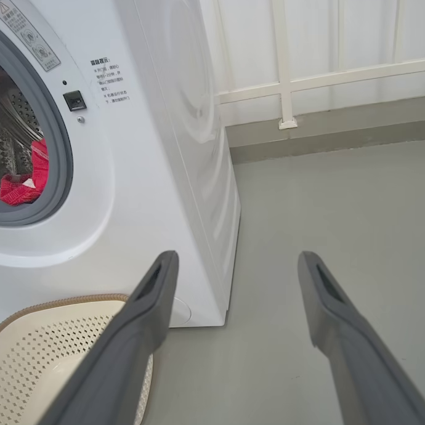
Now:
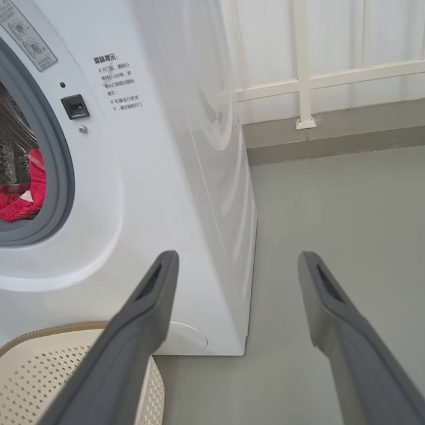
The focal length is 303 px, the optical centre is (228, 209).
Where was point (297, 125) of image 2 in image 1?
[280, 125]
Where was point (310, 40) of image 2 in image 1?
[291, 46]
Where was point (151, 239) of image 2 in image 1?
[140, 221]
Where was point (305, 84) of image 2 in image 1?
[286, 86]
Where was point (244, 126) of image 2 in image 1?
[229, 127]
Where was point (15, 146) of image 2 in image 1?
[14, 143]
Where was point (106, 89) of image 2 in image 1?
[100, 86]
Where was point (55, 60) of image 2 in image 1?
[58, 62]
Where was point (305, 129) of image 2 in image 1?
[287, 128]
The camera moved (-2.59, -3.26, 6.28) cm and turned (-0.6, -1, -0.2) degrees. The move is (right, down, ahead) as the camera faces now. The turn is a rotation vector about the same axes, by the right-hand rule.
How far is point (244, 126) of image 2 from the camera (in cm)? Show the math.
In image 1: (229, 127)
Lens distortion: small
Corrected for the turn = (229, 127) rotated by (0.6, 1, 0.2) degrees = (235, 124)
Shift in x = 235 - 244 = -9 px, too small to triangulate
Estimated depth ≈ 116.7 cm
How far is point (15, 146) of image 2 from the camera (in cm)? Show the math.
In image 1: (14, 143)
Lens distortion: small
Corrected for the turn = (14, 143) rotated by (0.6, 1, 0.2) degrees = (22, 140)
Shift in x = 22 - 15 = 7 px, too small to triangulate
Estimated depth ≈ 58.5 cm
